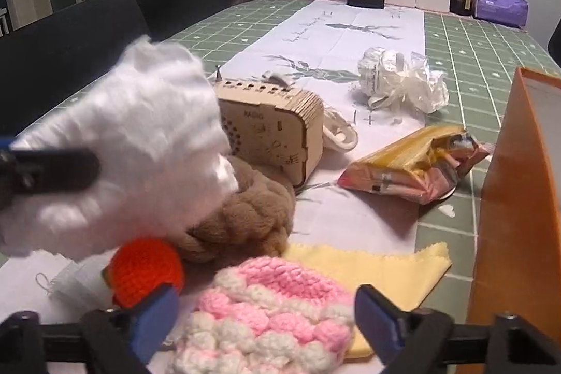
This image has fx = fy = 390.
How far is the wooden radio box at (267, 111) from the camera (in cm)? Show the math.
True size ≈ 6.6 cm
Opposite edges: (264, 164), (270, 83)
Apparent size = sqrt((270 - 264)^2 + (164 - 83)^2) = 81 px
Distance from the camera = focal length * true size / apparent size = 390 * 6.6 / 81 = 31.8 cm
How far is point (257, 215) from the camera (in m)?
0.233
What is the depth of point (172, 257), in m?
0.207
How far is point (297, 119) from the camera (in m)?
0.279
